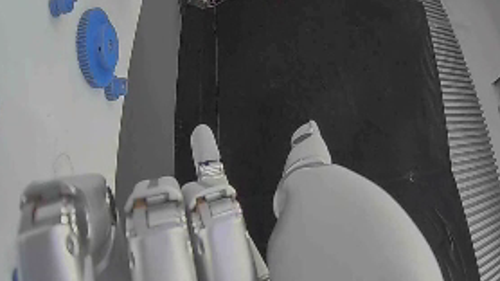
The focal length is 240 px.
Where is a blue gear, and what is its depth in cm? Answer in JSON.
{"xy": [94, 38], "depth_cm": 16.7}
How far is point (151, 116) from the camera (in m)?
0.379
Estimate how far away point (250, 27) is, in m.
0.940
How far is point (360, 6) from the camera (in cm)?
109.0
